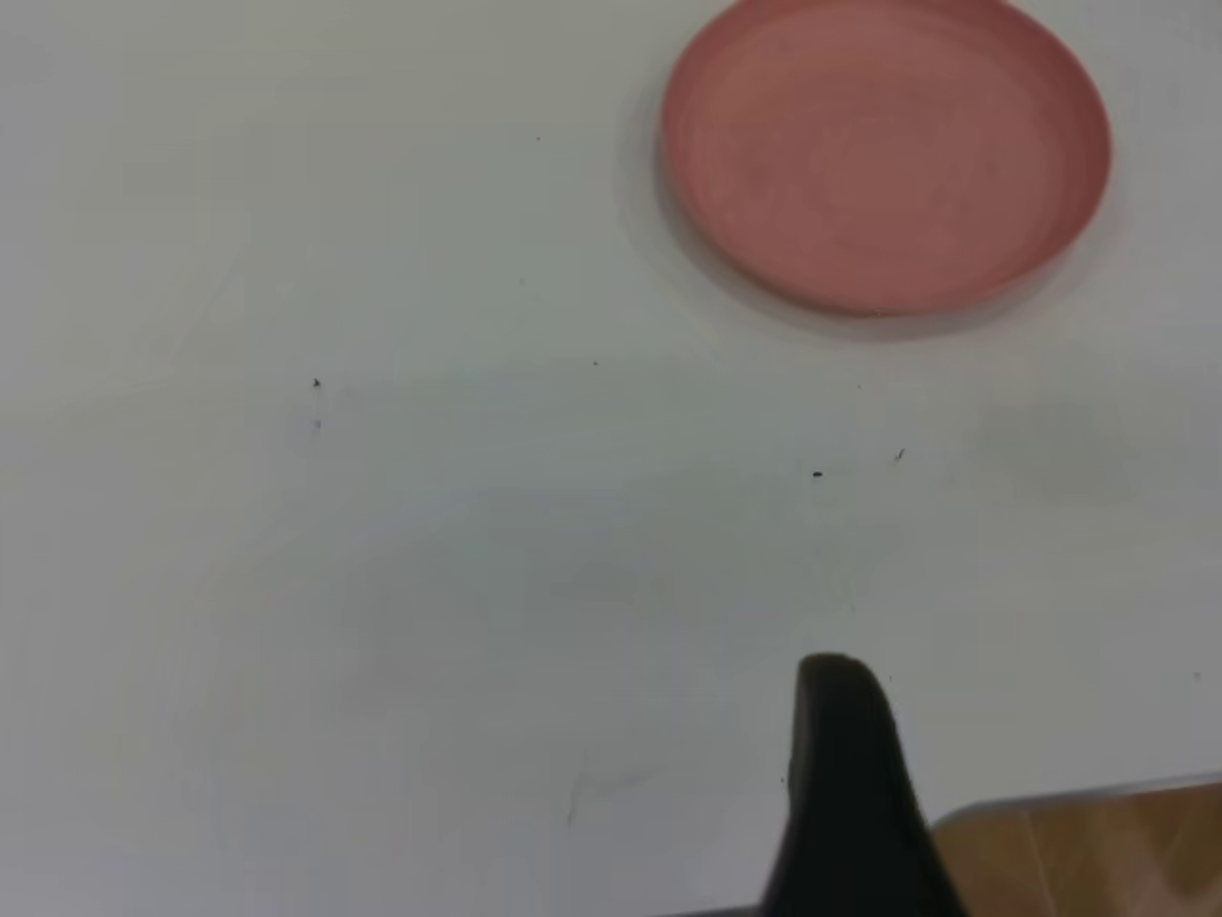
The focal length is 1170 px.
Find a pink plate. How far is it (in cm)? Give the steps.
Pixel: (883, 151)
Endpoints: (661, 158), (1112, 158)
Apparent size = 1112 − 661 = 451 px
True size ≈ 19.7 cm
Distance from the camera = focal length × true size ÷ apparent size = 1170 × 19.7 ÷ 451 = 51.1 cm
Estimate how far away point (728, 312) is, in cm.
50.0
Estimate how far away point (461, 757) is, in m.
0.415
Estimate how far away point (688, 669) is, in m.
0.429
